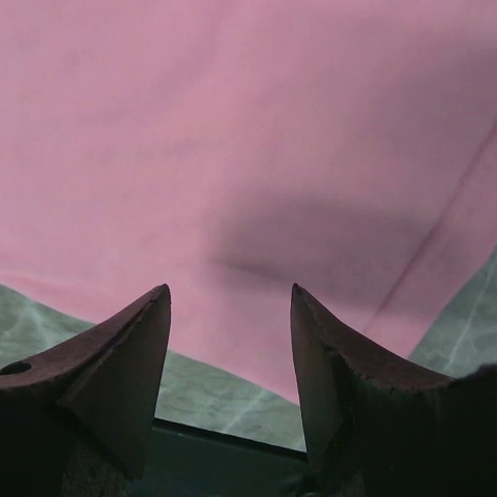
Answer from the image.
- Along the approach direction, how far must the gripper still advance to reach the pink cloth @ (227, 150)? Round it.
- 0.05 meters
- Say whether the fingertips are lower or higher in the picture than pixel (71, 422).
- higher
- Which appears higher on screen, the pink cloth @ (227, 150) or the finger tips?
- the pink cloth @ (227, 150)
